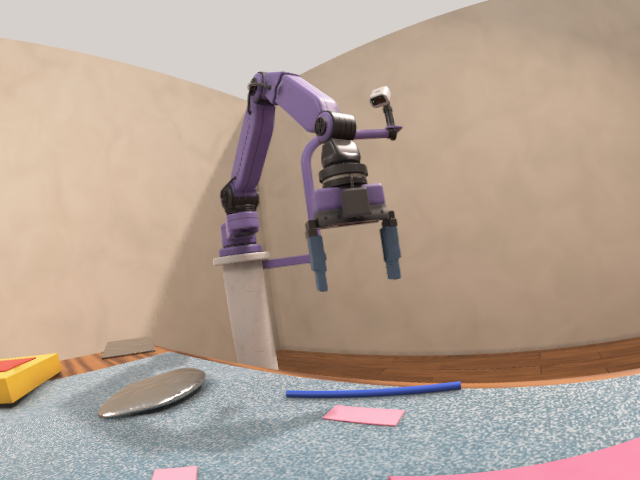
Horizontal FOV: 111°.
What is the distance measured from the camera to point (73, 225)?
1924mm

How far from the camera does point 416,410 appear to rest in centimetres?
36.7

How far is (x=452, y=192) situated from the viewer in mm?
2416

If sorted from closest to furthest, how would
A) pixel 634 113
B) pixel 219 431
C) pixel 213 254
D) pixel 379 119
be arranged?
1. pixel 219 431
2. pixel 634 113
3. pixel 379 119
4. pixel 213 254

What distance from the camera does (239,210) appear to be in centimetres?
77.7

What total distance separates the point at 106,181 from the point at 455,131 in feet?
9.10

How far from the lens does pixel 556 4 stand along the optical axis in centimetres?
171.8

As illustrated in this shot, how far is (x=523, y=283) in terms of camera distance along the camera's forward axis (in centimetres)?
211.4

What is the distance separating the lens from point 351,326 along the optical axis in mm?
2981

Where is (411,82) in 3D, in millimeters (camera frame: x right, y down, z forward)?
(787, -1355, 2546)

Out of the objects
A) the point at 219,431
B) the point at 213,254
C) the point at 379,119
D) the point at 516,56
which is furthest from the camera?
the point at 213,254

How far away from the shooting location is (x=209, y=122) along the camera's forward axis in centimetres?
312.1

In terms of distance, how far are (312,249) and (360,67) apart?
2.92 m

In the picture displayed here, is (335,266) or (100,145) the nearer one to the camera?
(100,145)

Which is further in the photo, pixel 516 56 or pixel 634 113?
pixel 516 56

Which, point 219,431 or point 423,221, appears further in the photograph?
point 423,221

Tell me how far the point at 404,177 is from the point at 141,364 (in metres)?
2.40

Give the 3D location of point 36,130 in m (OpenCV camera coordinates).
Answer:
(-2.072, -0.800, 1.689)

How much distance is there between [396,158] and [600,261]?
6.045 ft

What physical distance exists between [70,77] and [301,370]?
316.6 centimetres

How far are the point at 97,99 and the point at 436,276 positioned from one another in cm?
314.5

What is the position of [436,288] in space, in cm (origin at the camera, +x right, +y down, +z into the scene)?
(93.4, 38.9, 251.6)

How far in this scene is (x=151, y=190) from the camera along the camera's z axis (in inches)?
99.07
